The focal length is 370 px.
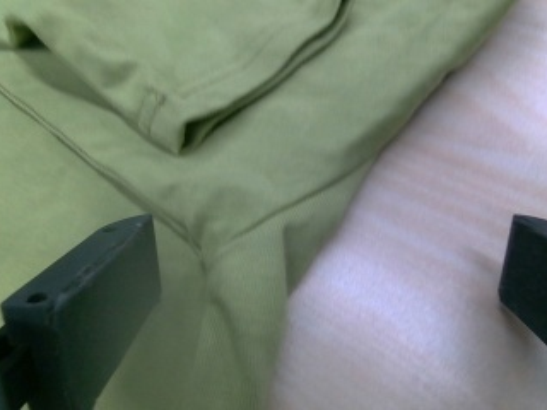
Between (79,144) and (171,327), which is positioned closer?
(171,327)

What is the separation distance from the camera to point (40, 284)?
0.206 feet

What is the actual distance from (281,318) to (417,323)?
0.123 feet

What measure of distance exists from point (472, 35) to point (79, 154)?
5.65 inches

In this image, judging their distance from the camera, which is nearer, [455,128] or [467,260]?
[467,260]

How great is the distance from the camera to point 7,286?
112 mm

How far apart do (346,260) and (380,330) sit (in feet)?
0.069

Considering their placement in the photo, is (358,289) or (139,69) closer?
(358,289)

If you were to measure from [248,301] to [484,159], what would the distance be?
89 mm

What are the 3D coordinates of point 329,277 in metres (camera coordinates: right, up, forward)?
(0.016, -0.021, 0.104)

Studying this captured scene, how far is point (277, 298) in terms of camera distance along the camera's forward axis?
0.085m

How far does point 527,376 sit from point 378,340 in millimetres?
37

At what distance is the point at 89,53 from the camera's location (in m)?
0.133

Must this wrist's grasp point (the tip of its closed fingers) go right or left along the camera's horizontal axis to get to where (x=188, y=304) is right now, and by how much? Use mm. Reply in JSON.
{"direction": "left", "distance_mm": 38}

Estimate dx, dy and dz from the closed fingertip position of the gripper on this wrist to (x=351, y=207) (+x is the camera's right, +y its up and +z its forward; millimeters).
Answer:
(9, 8, 2)

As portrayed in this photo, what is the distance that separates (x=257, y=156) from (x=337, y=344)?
5.5 centimetres

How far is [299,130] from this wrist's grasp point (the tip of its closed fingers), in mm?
32

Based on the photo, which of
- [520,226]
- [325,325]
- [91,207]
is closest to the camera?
[520,226]

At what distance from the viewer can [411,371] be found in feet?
0.299

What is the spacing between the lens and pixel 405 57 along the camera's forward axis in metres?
0.125

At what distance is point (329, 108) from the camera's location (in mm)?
121

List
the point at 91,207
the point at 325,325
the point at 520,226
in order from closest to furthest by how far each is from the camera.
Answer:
the point at 520,226 → the point at 325,325 → the point at 91,207

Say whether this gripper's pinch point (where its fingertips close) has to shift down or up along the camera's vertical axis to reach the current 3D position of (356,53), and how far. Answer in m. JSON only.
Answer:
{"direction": "up", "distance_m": 0.062}

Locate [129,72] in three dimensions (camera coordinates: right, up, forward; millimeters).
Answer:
(-51, 47, 134)

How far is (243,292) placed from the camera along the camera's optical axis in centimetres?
8.5

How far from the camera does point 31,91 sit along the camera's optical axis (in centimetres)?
14.9

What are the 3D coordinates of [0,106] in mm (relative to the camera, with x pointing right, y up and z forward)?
(-105, 38, 148)
